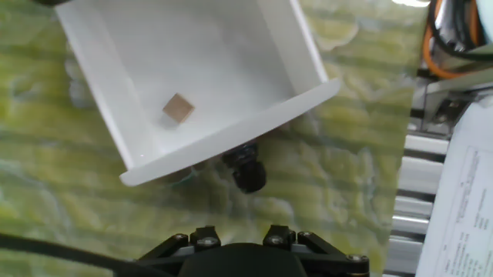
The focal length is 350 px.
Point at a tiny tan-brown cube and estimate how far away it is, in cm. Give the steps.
Position in the image: (179, 108)
Endpoints: (169, 101), (187, 116)
Size in pixels = sqrt((187 - 169)^2 + (116 - 101)^2) = 23 px
Physical size ≈ 2.1 cm
Distance = focal length * physical size / size in pixels = 350 * 2.1 / 23 = 32.0 cm
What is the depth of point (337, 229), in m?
0.339
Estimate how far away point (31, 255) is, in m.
0.319
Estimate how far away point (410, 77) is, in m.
0.347
